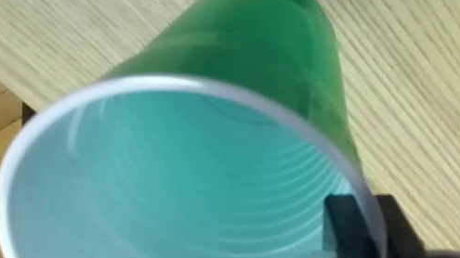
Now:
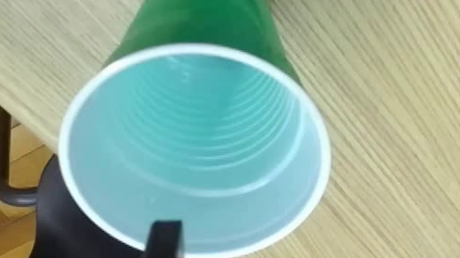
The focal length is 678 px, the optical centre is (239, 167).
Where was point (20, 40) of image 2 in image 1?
[65, 48]
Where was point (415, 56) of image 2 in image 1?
out of view
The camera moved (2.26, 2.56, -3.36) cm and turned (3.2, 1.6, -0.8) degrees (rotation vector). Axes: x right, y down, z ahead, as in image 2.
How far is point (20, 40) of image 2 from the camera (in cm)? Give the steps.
Same point in image 1: (65, 48)
Lens distortion: small
With the camera's turn undone = (65, 48) rotated by (-3.2, -1.6, 0.8) degrees = (48, 83)
Shift in y = 83 - 40 = 43 px
Pixels from centre = 83 - 167 = -84 px
Depth = (focal length * move down - pixels from centre * move ahead) / shift = (678 * 2.56 - (-84) * (-3.36)) / 43 = (1735.68 - 282.24) / 43 = 1453.44 / 43 = 33.8 cm
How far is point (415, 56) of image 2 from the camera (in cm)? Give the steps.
Same point in image 1: out of view, so can't triangulate
Depth: about 33.9 cm
